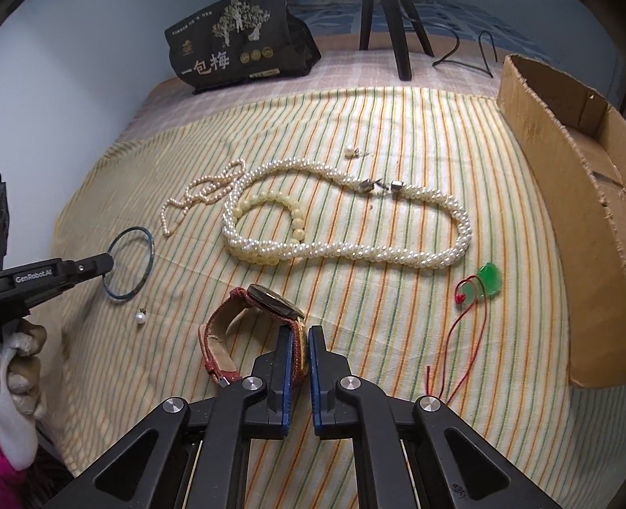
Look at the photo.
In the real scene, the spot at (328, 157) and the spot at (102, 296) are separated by 9.9 in, point to point.
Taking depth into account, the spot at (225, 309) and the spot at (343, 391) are 3.2 in apart.
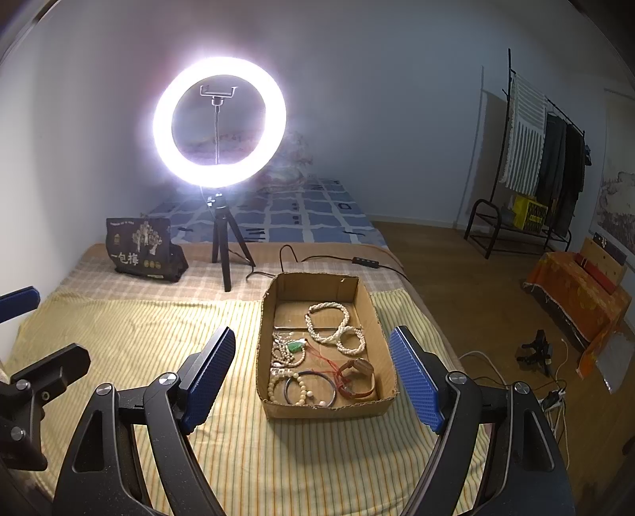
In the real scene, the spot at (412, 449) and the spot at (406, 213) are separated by 74.0 in, point to point.
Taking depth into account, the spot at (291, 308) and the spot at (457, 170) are 76.6 in apart.
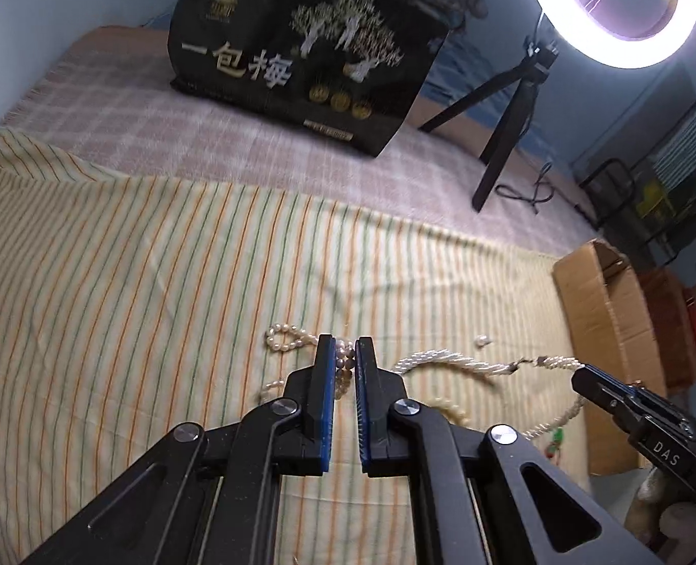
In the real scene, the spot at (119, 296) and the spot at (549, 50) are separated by 16.3 in, point to point.
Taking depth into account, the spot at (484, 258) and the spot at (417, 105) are 10.1 in apart.
